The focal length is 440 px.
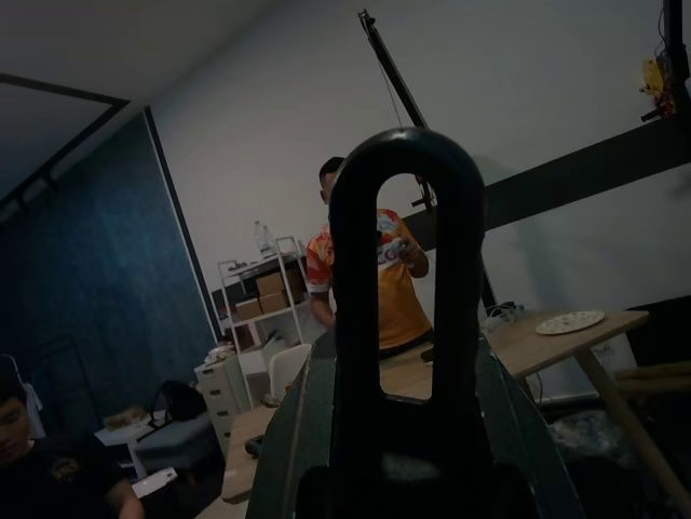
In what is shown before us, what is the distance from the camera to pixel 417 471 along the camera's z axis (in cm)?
7.7

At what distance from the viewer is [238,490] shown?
86.7 centimetres

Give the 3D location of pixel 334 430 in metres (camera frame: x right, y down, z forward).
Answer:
(-0.002, 0.027, 0.070)

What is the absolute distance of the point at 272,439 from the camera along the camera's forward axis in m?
0.08

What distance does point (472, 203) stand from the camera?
70 mm

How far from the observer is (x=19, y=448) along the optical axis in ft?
3.46

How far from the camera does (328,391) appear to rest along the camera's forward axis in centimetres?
7.6

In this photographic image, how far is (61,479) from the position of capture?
1.10m

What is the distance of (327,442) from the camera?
0.07m

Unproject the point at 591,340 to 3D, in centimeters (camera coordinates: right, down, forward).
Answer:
(56.6, 18.4, 101.0)

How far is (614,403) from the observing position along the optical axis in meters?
1.08
